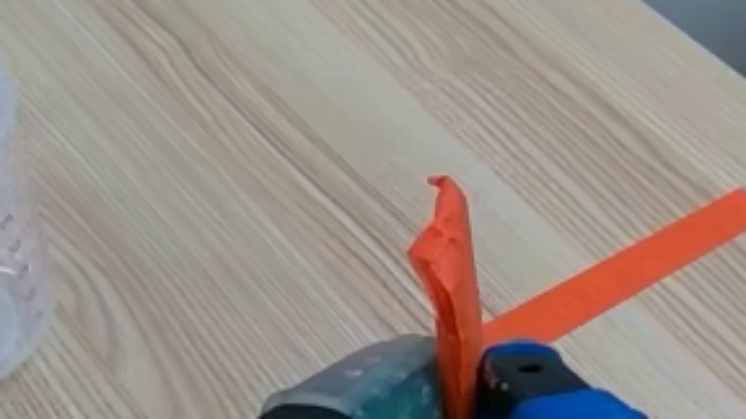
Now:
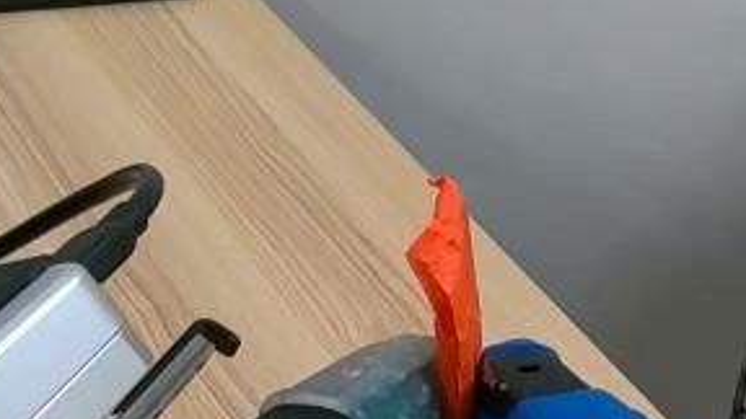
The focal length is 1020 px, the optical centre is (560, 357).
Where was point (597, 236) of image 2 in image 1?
[692, 15]
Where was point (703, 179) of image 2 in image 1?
out of view
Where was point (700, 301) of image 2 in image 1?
out of view
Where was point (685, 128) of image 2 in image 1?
out of view
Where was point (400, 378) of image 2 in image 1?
on the gripper
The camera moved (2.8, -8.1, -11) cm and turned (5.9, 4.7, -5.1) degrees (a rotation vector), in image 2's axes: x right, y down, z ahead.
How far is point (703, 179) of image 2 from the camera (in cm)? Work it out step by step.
Same point in image 1: out of view, so can't triangulate
Estimated depth ≈ 102.1 cm
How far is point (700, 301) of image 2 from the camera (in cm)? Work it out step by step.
Same point in image 1: out of view, so can't triangulate
Estimated depth ≈ 113.5 cm
